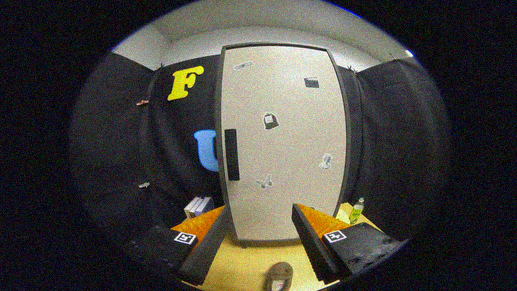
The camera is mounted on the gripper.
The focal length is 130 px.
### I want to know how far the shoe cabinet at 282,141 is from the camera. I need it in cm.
~34.0 cm

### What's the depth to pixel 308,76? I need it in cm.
~31.2 cm

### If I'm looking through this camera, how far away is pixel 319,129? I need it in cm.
~32.9 cm

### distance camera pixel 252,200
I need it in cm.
~36.7 cm

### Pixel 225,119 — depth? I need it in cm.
~34.1 cm

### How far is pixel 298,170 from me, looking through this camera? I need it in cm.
~34.7 cm

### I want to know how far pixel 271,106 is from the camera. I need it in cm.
~33.1 cm

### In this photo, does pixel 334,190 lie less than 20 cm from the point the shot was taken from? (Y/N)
N

